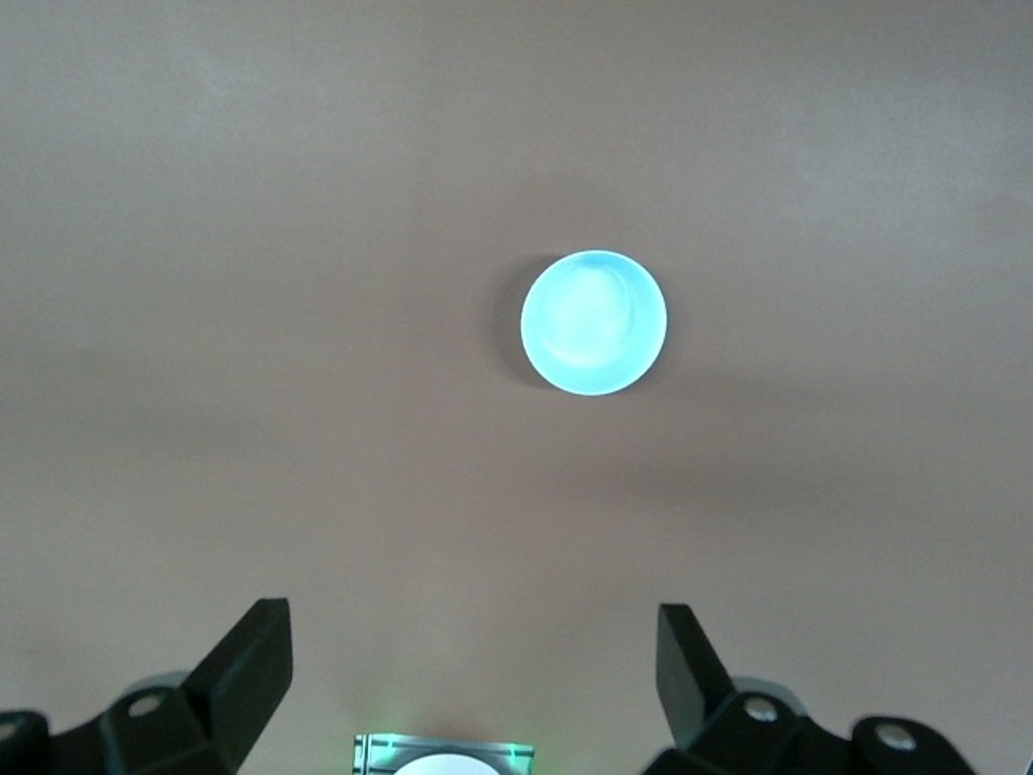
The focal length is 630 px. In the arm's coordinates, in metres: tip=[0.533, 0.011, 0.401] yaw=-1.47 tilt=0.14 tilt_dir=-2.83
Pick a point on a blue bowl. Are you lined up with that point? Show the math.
Blue bowl: pixel (593, 320)
Spot straight below the gripper: (490, 342)
Error right in the picture ≈ 0.091 m
Error up in the picture ≈ 0.018 m
Picture right, in the arm's axes = (cos(yaw), sin(yaw)) = (cos(-1.47), sin(-1.47)) = (0.101, -0.995)
Picture up, in the arm's axes = (-sin(yaw), cos(yaw)) = (0.995, 0.101)
Move = error right × picture right + error up × picture up = 0.091 × (0.101, -0.995) + 0.018 × (0.995, 0.101) = (0.027, -0.089) m
Target = tip + move = (0.533, 0.011) + (0.027, -0.089) = (0.560, -0.078) m
Distance to move = √(0.027² + (-0.089)²) = 0.093 m
Lined up (within 0.02 m)? 0.093 ≥ 0.02, so no
